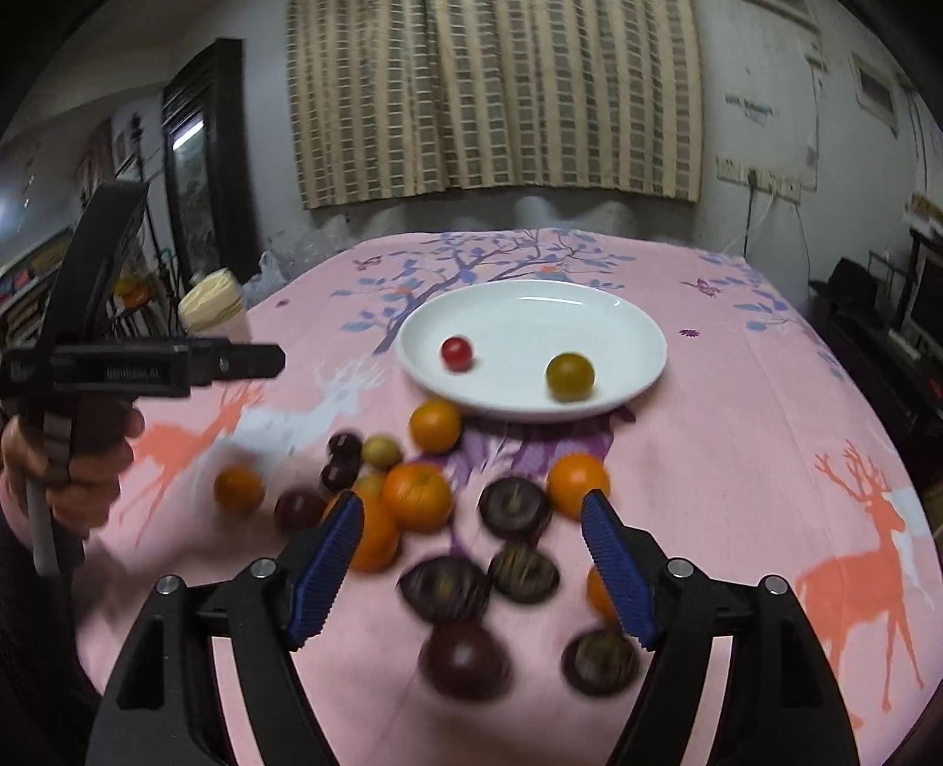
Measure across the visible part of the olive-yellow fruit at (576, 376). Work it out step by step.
True span ≈ 3.9 cm
Edge pixels: (546, 379), (595, 375)
Span in pixels = √((595 − 546)² + (379 − 375)²) = 49 px
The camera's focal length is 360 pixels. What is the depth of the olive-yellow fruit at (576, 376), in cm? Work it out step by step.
Distance from the camera = focal length × true span / span in pixels = 360 × 3.9 / 49 = 28.7 cm
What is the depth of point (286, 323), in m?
0.476
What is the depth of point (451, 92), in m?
0.760
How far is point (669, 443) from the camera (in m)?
0.246
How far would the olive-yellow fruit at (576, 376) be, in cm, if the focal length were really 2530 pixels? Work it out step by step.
Distance from the camera = focal length × true span / span in pixels = 2530 × 3.9 / 49 = 201.4 cm
